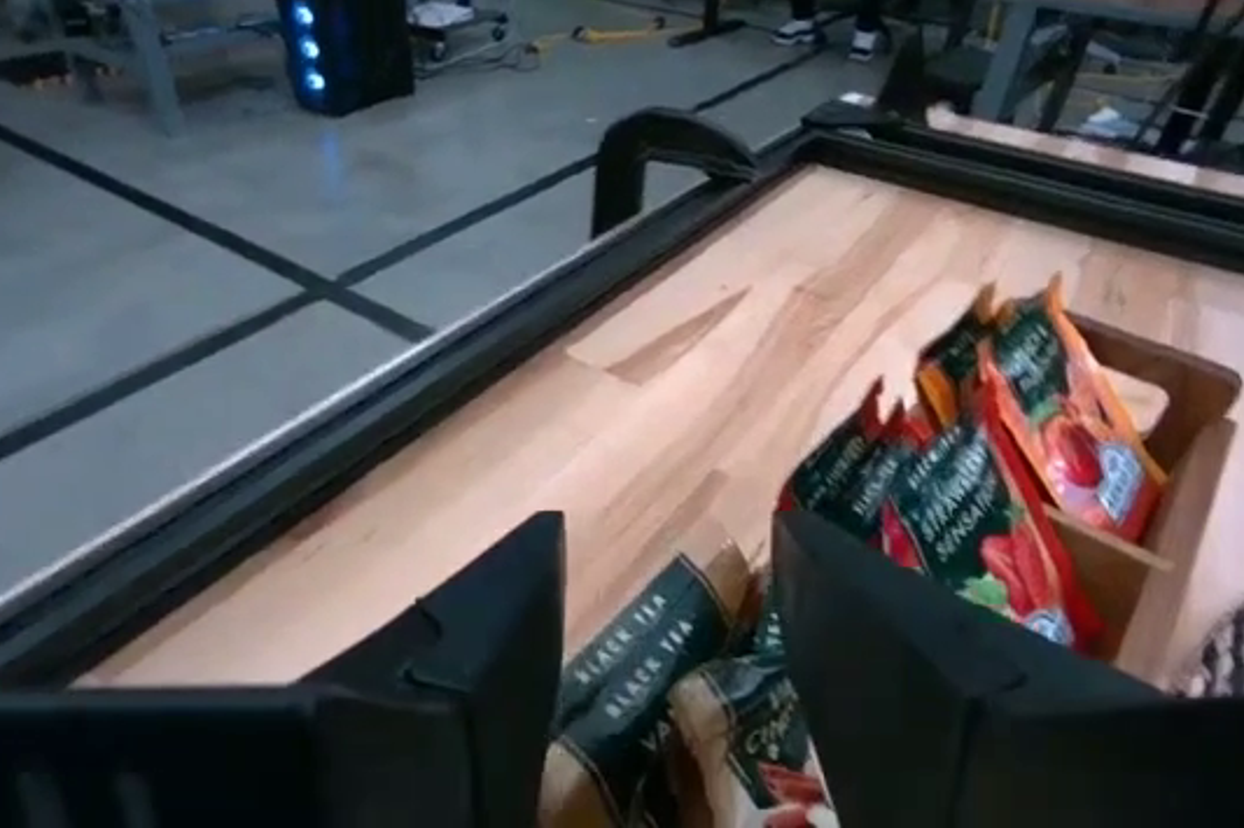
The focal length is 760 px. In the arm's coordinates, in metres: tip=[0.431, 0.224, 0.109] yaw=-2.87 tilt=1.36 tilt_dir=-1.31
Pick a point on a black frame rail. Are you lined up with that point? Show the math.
Black frame rail: at (47, 637)
Going straight down, the gripper lands at: (656, 678)
Offset right in the image ≈ -0.149 m
Offset up in the image ≈ 0.049 m
Image right, in the arm's axes = (cos(yaw), sin(yaw)) = (cos(-2.87), sin(-2.87)) = (-0.963, -0.268)
Image up, in the arm's axes = (-sin(yaw), cos(yaw)) = (0.268, -0.963)
Move = offset right × image right + offset up × image up = -0.149 × (-0.963, -0.268) + 0.049 × (0.268, -0.963) = (0.157, -0.007) m
Goal = tip + move = (0.431, 0.224) + (0.157, -0.007) = (0.588, 0.217) m
Distance to move = √(0.157² + (-0.007)²) = 0.157 m
Lined up (within 0.02 m)? 0.157 ≥ 0.02, so no
